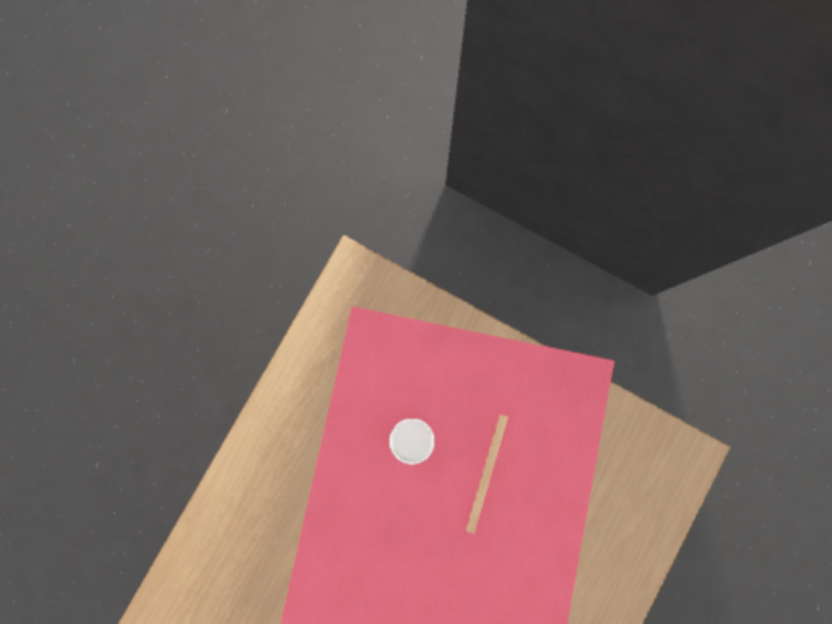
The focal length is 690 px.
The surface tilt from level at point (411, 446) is 0 degrees.
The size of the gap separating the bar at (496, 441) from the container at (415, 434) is 6.8 cm.
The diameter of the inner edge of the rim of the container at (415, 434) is 4.9 cm.
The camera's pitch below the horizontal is 83 degrees.
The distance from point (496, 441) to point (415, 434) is 9.8 cm.
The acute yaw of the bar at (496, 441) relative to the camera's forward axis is 20 degrees.
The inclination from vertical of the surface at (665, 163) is 0 degrees.
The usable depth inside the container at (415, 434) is 1.8 cm.
